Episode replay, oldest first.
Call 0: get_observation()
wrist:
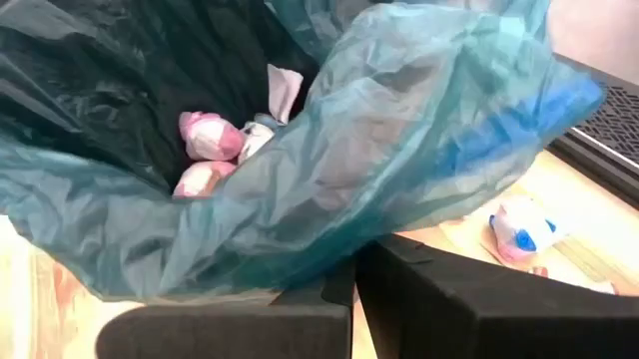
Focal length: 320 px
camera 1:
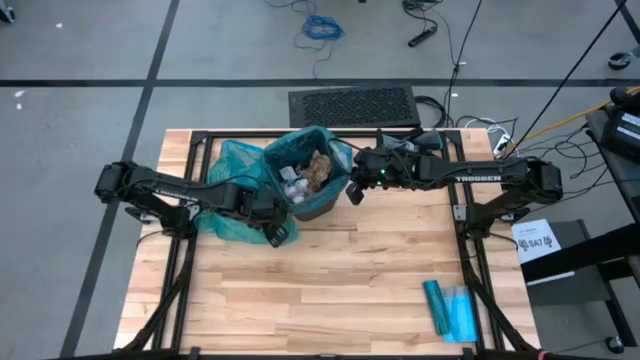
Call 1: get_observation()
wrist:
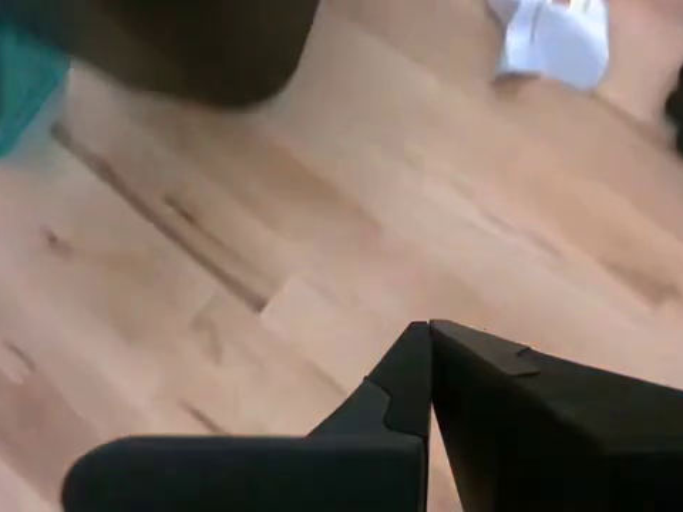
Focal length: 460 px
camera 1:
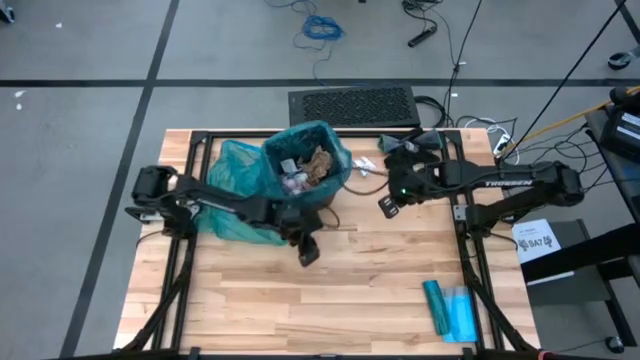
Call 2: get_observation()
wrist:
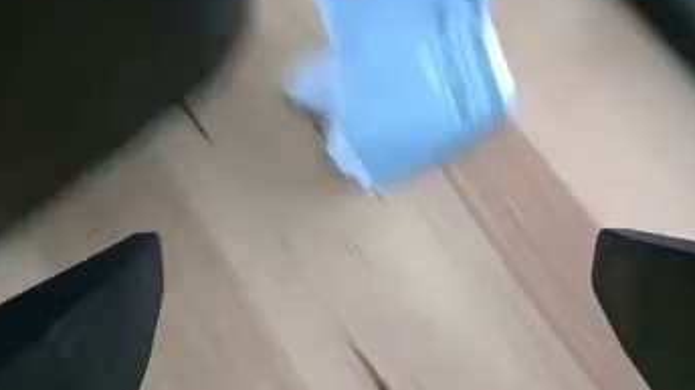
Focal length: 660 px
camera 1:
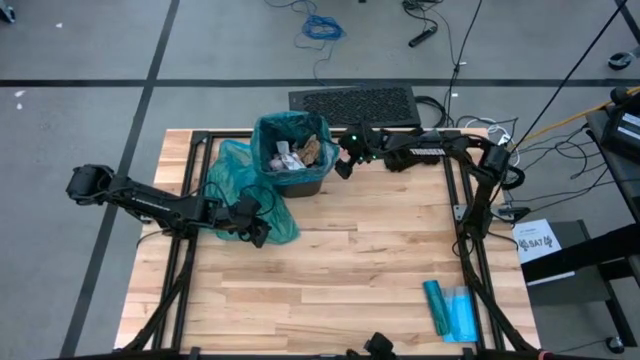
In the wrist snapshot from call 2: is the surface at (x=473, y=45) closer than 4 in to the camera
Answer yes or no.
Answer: No
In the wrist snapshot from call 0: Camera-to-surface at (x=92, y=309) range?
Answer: ~12.4 in
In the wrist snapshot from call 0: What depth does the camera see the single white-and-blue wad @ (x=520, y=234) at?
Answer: ~10.3 in
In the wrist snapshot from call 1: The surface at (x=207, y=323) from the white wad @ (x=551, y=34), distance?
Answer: ~10.0 in
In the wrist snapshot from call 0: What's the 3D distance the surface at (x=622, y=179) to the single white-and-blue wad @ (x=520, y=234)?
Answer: ~4.5 in
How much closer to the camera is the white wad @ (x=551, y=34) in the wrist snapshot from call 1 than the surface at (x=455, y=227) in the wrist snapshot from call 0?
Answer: 2.4 in
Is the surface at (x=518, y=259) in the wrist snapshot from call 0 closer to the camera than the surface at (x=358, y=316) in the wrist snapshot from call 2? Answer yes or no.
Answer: No
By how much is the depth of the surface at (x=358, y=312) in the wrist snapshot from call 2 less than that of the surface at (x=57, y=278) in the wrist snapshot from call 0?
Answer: 6.6 in
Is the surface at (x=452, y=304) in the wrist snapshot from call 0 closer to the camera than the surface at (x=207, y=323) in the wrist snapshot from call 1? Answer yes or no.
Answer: Yes
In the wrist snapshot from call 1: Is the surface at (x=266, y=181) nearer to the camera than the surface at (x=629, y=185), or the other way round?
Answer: The surface at (x=629, y=185)
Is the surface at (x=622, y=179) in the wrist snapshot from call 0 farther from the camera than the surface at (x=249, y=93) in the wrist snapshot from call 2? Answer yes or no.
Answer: Yes
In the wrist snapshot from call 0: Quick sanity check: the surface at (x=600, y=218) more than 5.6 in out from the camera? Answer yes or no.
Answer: Yes
